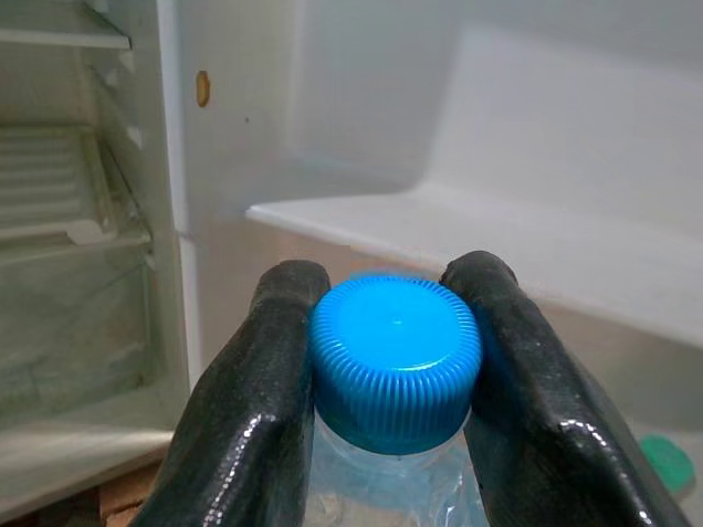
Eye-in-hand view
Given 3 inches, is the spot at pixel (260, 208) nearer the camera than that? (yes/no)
no
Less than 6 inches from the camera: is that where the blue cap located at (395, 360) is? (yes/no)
yes
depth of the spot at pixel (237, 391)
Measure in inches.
2.3 inches
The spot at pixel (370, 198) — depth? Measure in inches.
8.4 inches
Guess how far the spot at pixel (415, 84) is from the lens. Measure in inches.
8.4 inches
